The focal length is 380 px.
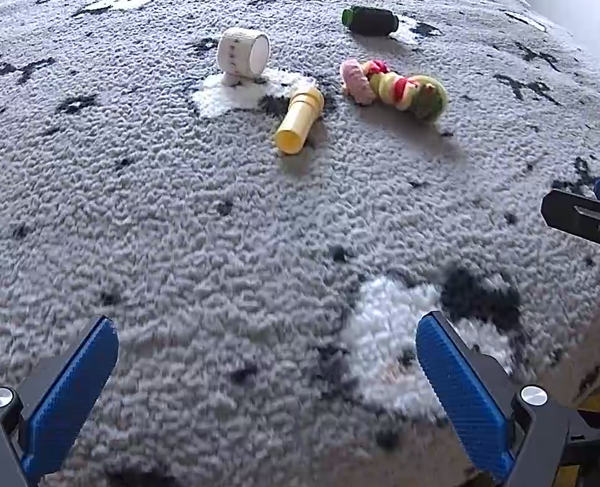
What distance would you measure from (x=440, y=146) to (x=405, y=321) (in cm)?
13.2

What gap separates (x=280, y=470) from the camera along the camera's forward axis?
0.122m

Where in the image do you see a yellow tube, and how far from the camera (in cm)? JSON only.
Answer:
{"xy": [299, 119], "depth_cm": 20.6}

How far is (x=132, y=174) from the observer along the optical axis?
0.180 meters

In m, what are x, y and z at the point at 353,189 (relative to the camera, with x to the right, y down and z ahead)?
(0.028, -0.028, 0.196)

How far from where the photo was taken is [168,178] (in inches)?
7.19

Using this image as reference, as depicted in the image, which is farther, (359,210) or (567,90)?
(567,90)

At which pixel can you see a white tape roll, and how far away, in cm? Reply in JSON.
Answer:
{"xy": [244, 54], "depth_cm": 22.8}

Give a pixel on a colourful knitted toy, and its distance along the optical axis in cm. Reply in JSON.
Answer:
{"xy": [396, 89], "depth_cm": 23.5}

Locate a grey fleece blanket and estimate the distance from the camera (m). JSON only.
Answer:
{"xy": [144, 197], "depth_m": 0.173}

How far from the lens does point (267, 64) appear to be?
26.4cm

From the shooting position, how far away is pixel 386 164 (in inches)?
8.39

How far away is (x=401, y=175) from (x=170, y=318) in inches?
5.64

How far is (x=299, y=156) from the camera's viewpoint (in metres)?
0.207

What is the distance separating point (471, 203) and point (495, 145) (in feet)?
0.247

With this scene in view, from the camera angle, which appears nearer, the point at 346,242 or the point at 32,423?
the point at 32,423

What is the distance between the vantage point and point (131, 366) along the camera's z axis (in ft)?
0.423

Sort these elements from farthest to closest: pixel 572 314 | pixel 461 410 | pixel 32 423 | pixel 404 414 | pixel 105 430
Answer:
pixel 572 314 > pixel 404 414 > pixel 105 430 > pixel 461 410 > pixel 32 423

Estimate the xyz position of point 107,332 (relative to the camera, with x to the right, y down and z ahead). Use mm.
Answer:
(-57, 28, 102)

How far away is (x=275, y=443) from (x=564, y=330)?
157 mm

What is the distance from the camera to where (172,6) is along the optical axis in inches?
12.61

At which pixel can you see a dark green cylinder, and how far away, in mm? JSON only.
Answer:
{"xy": [370, 20], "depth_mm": 311}
